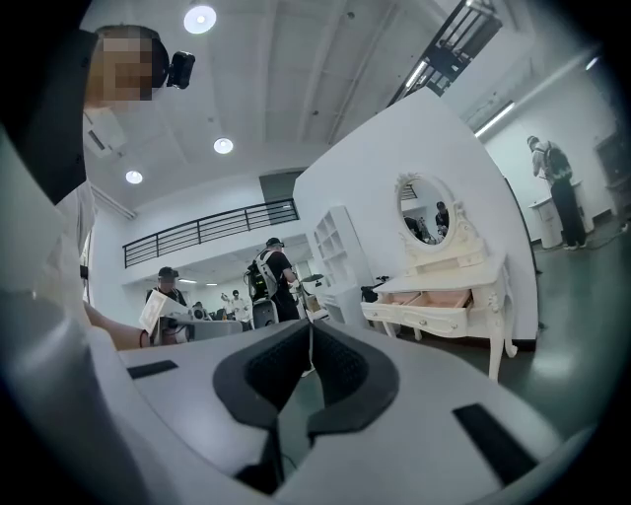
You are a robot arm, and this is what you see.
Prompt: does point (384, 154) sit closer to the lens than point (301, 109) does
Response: Yep

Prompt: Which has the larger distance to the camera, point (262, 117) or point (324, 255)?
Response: point (262, 117)

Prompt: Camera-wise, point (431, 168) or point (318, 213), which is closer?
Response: point (431, 168)

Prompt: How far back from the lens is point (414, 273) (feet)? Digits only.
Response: 3.8

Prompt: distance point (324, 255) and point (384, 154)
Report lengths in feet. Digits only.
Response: 6.3

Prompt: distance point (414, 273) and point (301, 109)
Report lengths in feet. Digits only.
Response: 17.2

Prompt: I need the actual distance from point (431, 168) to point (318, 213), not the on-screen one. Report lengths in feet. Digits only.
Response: 7.6

